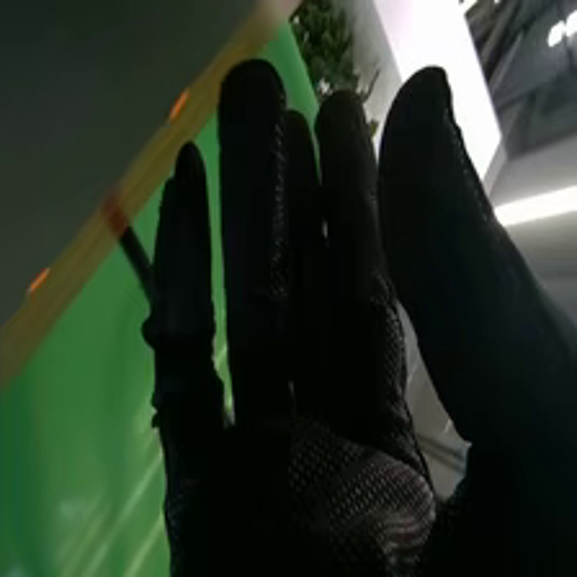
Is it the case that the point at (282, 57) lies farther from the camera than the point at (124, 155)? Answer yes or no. yes
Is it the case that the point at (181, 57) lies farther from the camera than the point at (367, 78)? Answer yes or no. no
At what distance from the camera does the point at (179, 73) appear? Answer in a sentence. The camera is 26.8cm from the point at (179, 73).
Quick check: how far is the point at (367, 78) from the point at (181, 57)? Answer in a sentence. It's about 282.1cm.
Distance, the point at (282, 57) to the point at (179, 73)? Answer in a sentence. The distance is about 116.0cm.
